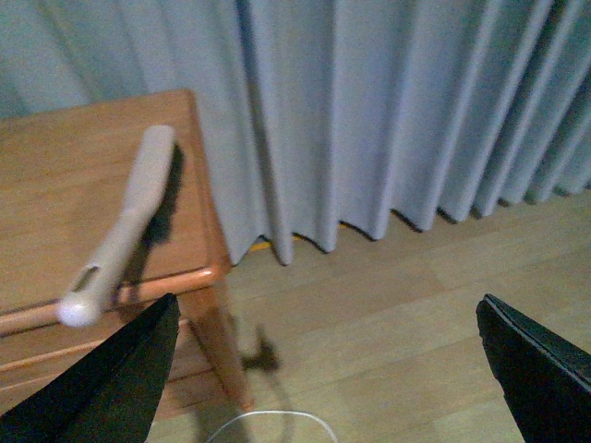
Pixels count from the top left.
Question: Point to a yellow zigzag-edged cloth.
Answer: This photo doesn't show any yellow zigzag-edged cloth.

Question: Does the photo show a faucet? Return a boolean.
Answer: false

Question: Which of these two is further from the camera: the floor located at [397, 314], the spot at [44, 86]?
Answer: The floor located at [397, 314] is farther.

